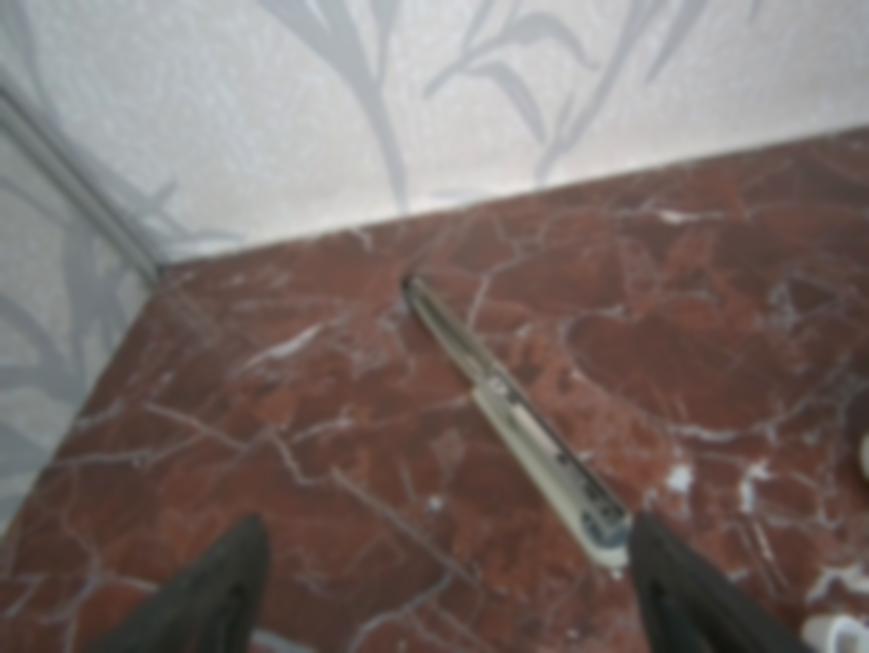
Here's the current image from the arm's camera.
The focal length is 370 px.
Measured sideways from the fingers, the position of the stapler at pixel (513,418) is 2.1 in right.
